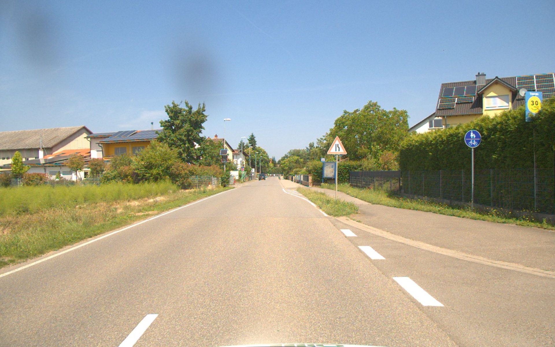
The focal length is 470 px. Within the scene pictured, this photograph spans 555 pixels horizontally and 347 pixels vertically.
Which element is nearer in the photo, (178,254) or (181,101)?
(178,254)

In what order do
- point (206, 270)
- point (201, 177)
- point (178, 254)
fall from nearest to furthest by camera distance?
point (206, 270), point (178, 254), point (201, 177)

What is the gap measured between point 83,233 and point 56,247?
2.19 meters

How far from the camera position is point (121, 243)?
10.6 meters

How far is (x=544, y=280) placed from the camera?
266 inches

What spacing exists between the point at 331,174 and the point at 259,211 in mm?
28665

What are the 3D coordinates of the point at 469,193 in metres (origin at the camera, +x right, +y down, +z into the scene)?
(7.38, 0.86, 18.38)

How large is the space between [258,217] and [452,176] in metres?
9.24

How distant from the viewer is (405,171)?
2714 centimetres

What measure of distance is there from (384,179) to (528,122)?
18.4 meters

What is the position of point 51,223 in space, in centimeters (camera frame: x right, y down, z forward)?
(-673, 147, 1364)

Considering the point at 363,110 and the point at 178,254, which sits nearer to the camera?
the point at 178,254

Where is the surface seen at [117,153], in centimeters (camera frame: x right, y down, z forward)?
(-2392, -239, 6768)

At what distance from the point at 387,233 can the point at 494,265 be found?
167 inches

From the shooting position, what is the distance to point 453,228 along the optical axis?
41.6 ft

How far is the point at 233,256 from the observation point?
28.6 feet

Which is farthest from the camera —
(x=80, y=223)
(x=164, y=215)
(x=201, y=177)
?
(x=201, y=177)

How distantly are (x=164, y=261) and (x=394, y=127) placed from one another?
4854 cm

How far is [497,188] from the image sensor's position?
1592 cm

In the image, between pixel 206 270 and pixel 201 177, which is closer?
pixel 206 270

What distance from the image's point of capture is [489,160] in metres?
16.2

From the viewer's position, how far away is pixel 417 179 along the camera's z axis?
2502 cm

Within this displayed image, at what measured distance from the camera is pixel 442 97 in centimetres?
5017
